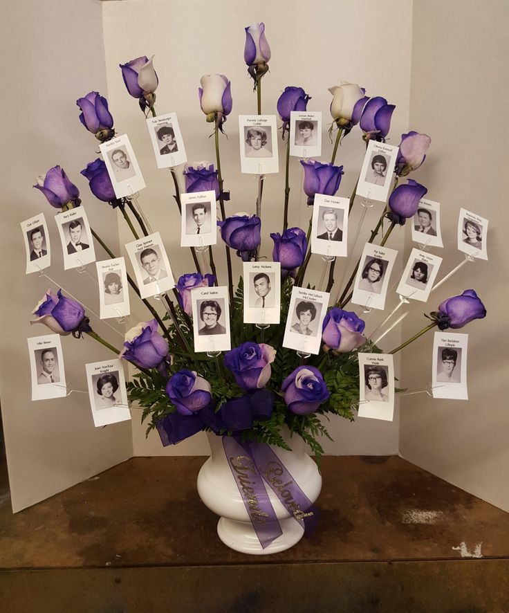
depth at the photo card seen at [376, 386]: 99 cm
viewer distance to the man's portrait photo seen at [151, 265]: 100 cm
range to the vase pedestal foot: 109 cm
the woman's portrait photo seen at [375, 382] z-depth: 99 cm
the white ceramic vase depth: 106 cm
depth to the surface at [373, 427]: 136 cm
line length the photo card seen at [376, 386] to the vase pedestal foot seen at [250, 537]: 28 cm
